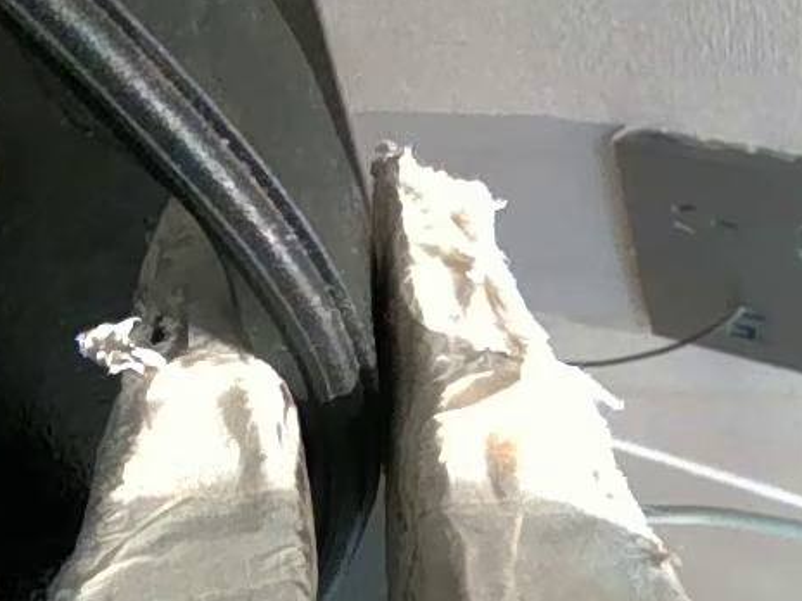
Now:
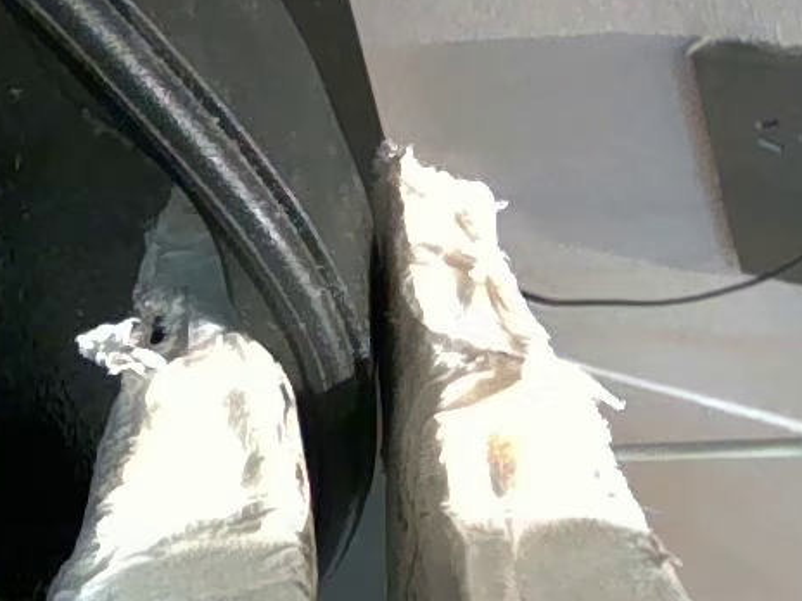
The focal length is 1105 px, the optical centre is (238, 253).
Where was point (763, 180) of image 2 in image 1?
[676, 255]
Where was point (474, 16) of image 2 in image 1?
[407, 91]
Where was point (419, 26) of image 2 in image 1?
[353, 96]
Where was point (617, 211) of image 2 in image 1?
[538, 272]
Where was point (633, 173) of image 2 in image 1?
[554, 240]
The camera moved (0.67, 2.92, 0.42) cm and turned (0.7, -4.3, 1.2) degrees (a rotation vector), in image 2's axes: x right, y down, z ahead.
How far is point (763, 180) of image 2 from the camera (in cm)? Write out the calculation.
Match in image 1: (676, 255)
Lens distortion: small
Without the rotation = (676, 255) rotated by (-0.7, 4.3, -1.2) degrees = (775, 258)
Disparity in y = 258 - 180 = 78 px
Pixels from centre = 258 - 253 = 5 px
Depth = (focal length * move down - pixels from centre * move ahead) / disparity = (1105 * 2.92 - 5 * 0.42) / 78 = (3226.6 - 2.1) / 78 = 3224.5 / 78 = 41.3 cm
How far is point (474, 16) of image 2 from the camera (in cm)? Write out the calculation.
Match in image 1: (407, 91)
Lens distortion: small
Without the rotation = (407, 91) rotated by (-0.7, 4.3, -1.2) degrees = (489, 98)
Disparity in y = 98 - 16 = 82 px
Pixels from centre = 98 - 253 = -155 px
Depth = (focal length * move down - pixels from centre * move ahead) / disparity = (1105 * 2.92 - (-155) * 0.42) / 82 = (3226.6 - (-65.1)) / 82 = 3291.7 / 82 = 40.1 cm
